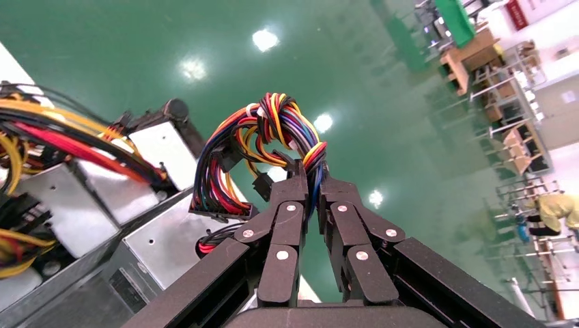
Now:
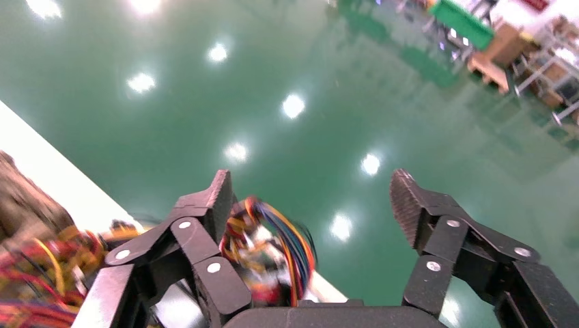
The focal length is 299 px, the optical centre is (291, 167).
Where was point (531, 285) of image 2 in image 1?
on the gripper
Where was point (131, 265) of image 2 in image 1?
on the gripper
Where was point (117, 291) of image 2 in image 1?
on the gripper
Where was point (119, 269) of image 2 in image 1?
on the gripper
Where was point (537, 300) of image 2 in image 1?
on the gripper
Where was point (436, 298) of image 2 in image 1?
on the gripper
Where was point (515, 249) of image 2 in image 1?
on the gripper
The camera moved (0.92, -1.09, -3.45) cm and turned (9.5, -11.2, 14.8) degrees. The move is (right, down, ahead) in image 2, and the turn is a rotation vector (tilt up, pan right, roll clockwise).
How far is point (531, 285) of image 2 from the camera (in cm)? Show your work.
Match in image 1: it moves with the camera, so can't triangulate
Depth by eye ≈ 8.1 cm
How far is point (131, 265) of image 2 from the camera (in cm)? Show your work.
Match in image 1: it moves with the camera, so can't triangulate
Depth by eye ≈ 8.7 cm
